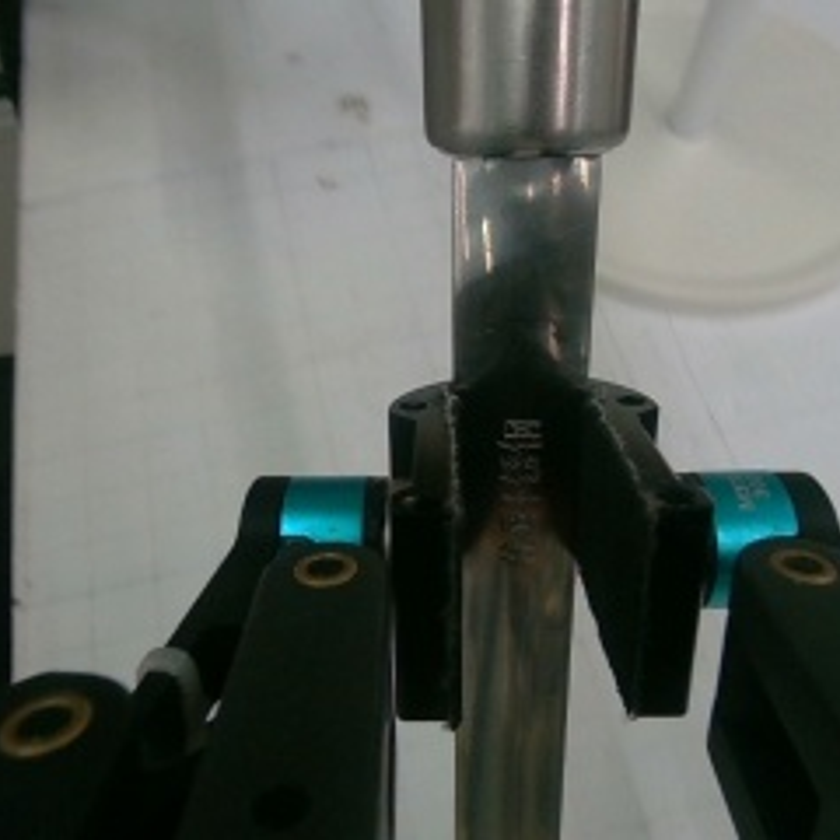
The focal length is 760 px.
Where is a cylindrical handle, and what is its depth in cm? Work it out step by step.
Position in the image: (526, 61)
Opposite edges: (425, 78), (631, 78)
Apparent size = 631 - 425 = 206 px
True size ≈ 2.6 cm
Depth = focal length · true size / apparent size = 760 · 2.6 / 206 = 9.6 cm
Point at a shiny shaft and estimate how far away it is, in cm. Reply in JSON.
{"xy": [523, 201], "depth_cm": 9.7}
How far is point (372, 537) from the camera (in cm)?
8.2
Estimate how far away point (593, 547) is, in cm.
9.5
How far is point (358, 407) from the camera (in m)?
0.307
